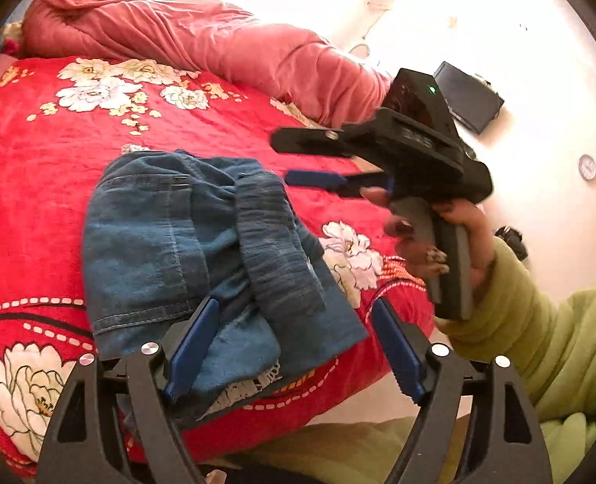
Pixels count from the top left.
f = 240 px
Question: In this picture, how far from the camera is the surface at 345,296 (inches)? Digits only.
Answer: 8.9

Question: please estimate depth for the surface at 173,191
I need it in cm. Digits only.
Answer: 14.0

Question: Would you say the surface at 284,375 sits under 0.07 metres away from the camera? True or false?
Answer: false

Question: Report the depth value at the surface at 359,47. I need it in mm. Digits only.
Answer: 2433

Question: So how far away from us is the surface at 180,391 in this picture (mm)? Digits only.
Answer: 60

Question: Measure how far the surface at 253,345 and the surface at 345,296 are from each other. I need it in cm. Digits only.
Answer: 13.0

